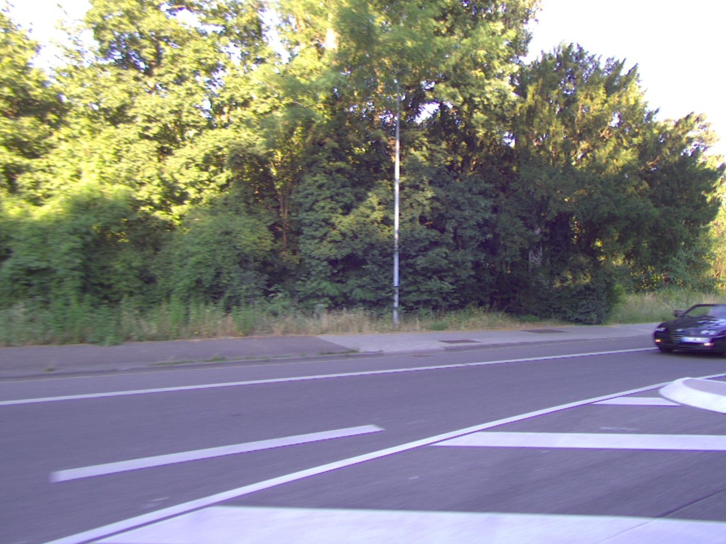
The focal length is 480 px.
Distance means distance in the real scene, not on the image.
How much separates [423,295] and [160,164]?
1004 centimetres

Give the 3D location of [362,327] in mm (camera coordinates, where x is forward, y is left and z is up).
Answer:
(15639, 31, -1728)

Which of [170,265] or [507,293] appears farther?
[507,293]

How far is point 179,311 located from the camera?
503 inches

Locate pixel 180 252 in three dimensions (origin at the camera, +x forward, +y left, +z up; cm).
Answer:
(1470, 557, 58)

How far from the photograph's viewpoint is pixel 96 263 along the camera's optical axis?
13734 mm

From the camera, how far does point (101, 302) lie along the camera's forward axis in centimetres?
1164

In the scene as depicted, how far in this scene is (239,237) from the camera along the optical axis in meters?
15.6

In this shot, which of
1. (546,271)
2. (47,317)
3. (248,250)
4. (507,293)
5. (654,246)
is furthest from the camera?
(507,293)

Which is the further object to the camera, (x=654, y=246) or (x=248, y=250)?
(x=654, y=246)

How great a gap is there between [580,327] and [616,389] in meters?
11.8

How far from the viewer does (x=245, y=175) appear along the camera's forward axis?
20.6 meters

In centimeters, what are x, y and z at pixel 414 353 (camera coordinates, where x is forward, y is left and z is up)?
(1180, -125, -192)

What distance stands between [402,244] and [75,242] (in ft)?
33.0

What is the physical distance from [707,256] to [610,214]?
133 feet

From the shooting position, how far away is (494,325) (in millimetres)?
18042

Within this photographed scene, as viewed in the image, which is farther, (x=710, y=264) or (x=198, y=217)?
(x=710, y=264)

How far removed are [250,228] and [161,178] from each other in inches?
140

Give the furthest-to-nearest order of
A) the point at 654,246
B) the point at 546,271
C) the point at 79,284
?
1. the point at 546,271
2. the point at 654,246
3. the point at 79,284

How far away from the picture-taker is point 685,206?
18856 millimetres

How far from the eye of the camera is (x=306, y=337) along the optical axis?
13.3m

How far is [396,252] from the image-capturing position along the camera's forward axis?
57.4ft

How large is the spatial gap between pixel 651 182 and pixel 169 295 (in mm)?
17363
